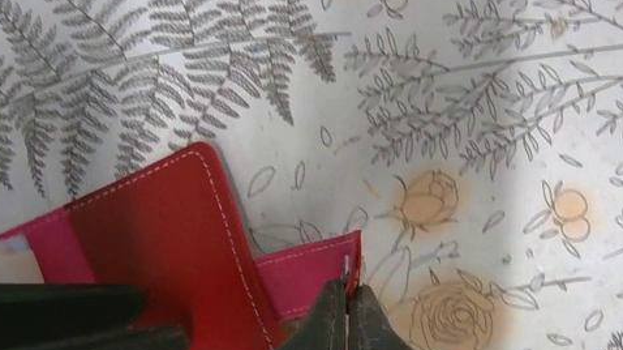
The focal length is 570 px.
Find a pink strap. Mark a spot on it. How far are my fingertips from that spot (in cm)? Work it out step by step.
Where the fingertips would meet: at (348, 298), depth ≈ 14.9 cm
Pink strap: at (309, 274), depth ≈ 18.7 cm
Ahead = object depth - fingertip depth = 18.7 - 14.9 = 3.8 cm
Right of the fingertips ≈ -1.3 cm
Down from the fingertips ≈ -0.3 cm
Total distance = √(ahead² + right² + down²) = √(3.8² + (-1.3)² + (-0.3)²) = 4.0 cm
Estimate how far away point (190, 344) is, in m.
0.19
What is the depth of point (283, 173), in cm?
18.7
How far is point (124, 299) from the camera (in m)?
0.18
